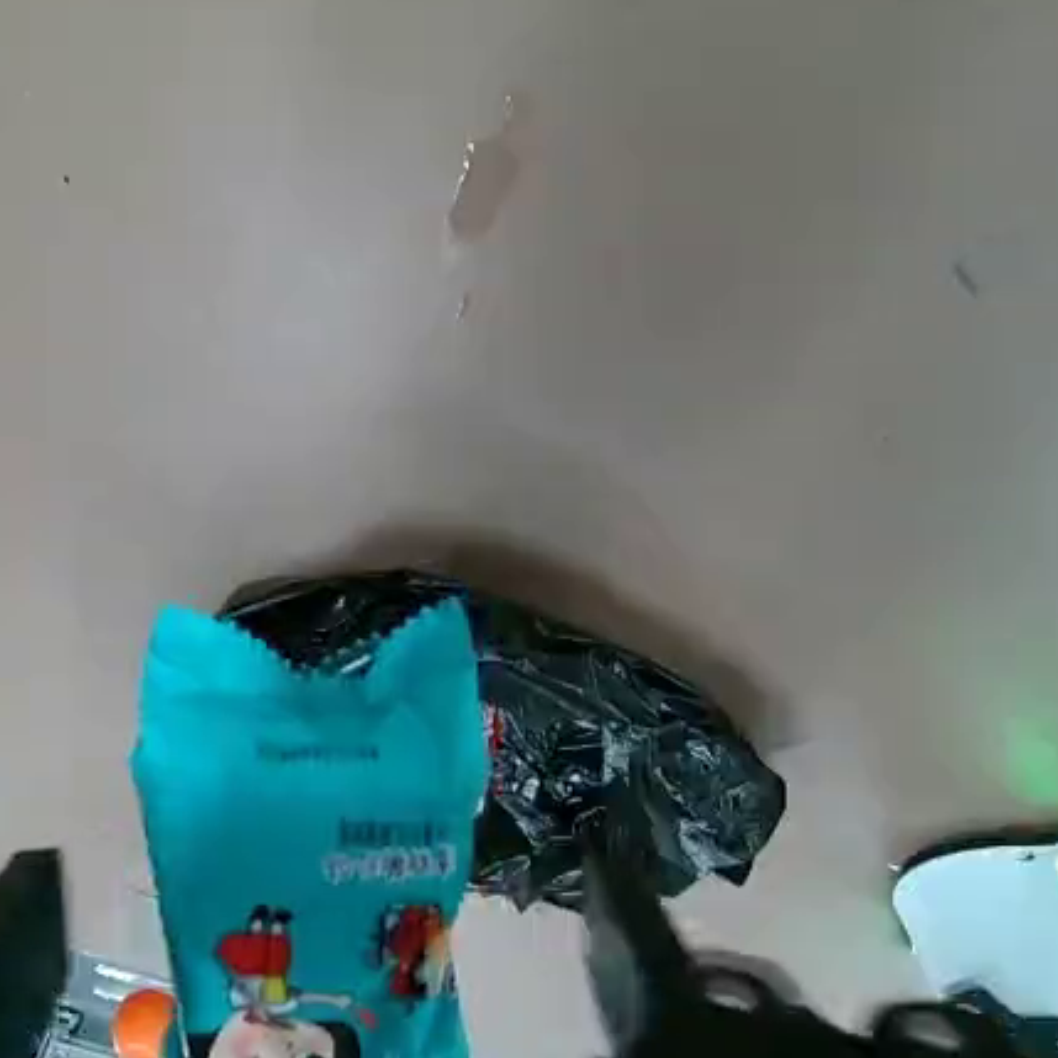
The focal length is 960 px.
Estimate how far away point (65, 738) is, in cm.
78.3
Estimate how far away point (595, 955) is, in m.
0.133
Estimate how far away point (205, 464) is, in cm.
54.8
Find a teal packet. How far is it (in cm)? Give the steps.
Location: (311, 797)
Opposite edges: (151, 857), (469, 857)
Apparent size = 469 - 151 = 318 px
True size ≈ 7.2 cm
Depth = focal length × true size / apparent size = 960 × 7.2 / 318 = 21.7 cm
